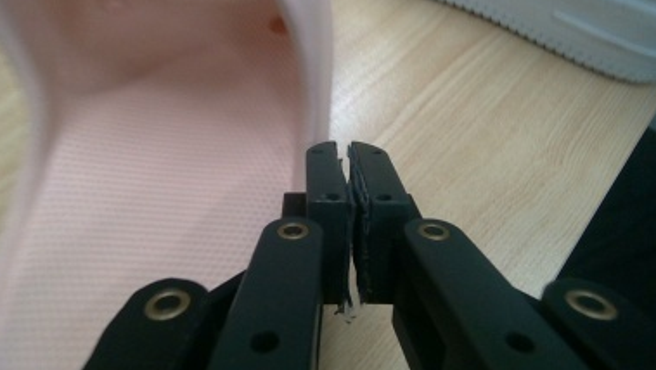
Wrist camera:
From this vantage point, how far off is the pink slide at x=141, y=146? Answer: roughly 142 millimeters
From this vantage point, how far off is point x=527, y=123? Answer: roughly 176 millimeters
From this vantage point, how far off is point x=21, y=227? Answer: roughly 124 millimeters
